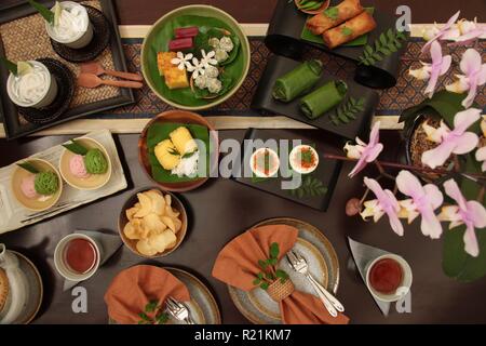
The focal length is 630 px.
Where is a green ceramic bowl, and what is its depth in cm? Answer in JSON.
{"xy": [162, 45], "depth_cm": 114.1}
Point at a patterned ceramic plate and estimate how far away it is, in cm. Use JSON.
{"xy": [198, 300], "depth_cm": 113.9}
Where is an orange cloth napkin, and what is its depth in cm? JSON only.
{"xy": [247, 269], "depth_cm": 111.1}
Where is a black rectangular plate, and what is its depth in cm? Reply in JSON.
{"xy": [294, 106], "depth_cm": 111.3}
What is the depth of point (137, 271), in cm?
110.6
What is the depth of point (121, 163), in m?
1.161
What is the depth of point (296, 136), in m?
1.150
